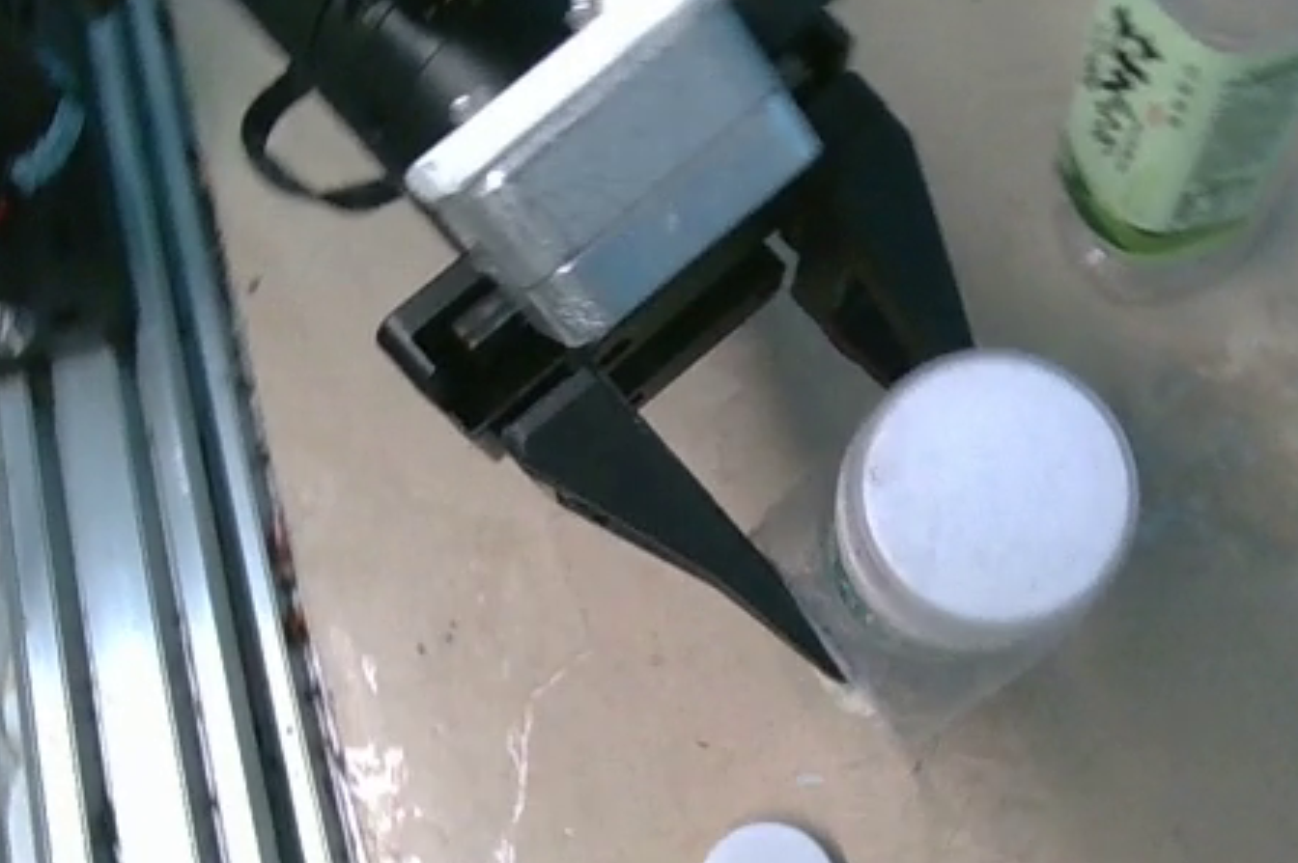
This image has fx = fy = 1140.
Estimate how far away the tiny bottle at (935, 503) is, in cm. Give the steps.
Actual size ≈ 3.8 cm
Opposite edges: (861, 429), (1064, 632)
Apparent size = √((1064 − 861)² + (632 − 429)²) = 287 px
Depth = focal length × actual size ÷ apparent size = 1140 × 3.8 ÷ 287 = 15.1 cm
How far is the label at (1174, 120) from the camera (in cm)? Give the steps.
Actual size ≈ 5.8 cm
Opposite edges: (1083, 79), (1273, 166)
Apparent size = √((1273 − 1083)² + (166 − 79)²) = 209 px
Depth = focal length × actual size ÷ apparent size = 1140 × 5.8 ÷ 209 = 31.6 cm
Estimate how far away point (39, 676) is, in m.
0.346
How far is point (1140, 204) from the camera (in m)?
0.332
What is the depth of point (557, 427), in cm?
19.3
